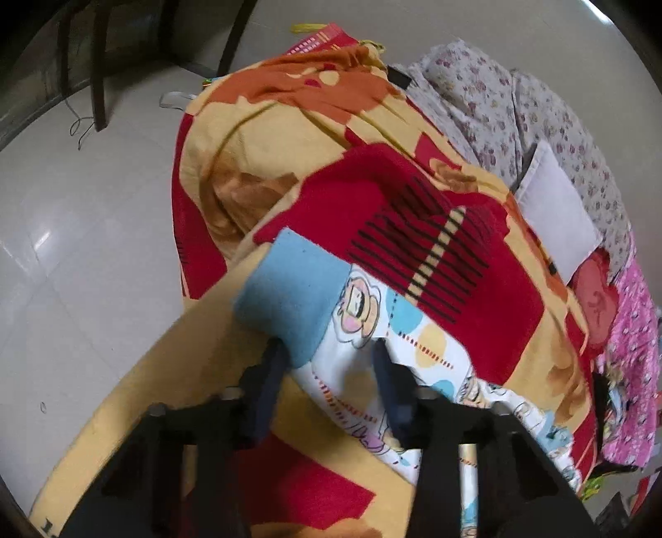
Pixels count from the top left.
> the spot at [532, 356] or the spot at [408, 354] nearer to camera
spot at [408, 354]
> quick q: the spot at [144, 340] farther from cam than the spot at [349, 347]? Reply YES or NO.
YES
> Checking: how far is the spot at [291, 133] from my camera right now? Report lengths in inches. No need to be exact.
8
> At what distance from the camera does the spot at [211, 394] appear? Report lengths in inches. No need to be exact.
4
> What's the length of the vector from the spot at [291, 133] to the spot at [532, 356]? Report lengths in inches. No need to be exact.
12
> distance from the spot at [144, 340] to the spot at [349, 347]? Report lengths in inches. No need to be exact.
27
